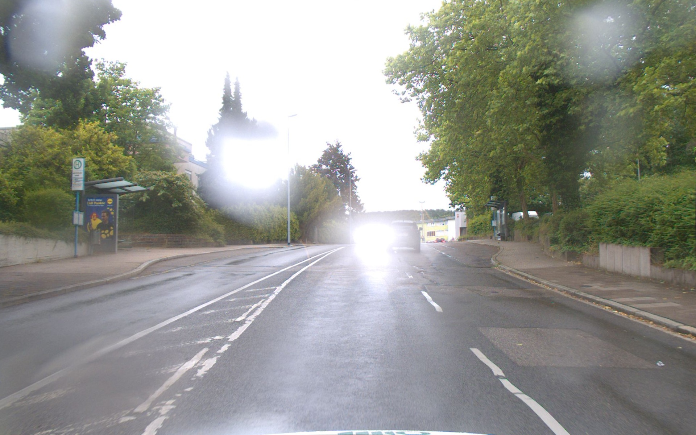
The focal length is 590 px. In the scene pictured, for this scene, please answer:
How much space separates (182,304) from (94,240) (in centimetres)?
1363

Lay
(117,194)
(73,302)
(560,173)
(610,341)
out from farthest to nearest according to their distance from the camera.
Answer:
(117,194)
(560,173)
(73,302)
(610,341)

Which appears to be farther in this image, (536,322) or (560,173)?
(560,173)

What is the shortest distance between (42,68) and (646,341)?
13890mm

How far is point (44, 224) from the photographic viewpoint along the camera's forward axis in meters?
20.5

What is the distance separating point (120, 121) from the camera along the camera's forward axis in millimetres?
35544

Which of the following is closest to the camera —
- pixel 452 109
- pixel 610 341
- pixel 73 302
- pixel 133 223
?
pixel 610 341

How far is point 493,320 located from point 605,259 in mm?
8991

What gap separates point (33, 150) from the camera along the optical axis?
23.6 meters

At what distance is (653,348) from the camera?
7.32 m

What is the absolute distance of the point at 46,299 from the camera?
11.8 m

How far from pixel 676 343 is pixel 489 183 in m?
46.8

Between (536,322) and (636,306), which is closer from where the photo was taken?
(536,322)

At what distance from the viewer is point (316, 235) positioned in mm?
69486

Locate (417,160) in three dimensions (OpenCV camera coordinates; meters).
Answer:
(4.33, -3.48, 39.81)

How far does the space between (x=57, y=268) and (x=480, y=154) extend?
30.9 m

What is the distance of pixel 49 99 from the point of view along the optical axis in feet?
56.8

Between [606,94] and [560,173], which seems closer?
[606,94]

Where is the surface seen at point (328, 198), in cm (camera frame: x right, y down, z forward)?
(-290, -172, 6674)

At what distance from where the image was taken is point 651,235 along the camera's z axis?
14829mm

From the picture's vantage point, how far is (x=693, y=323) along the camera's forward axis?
27.7 ft

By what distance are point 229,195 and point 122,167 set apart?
64.3 ft

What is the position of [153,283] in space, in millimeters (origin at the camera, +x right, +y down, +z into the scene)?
(-5041, 1673, 14734)
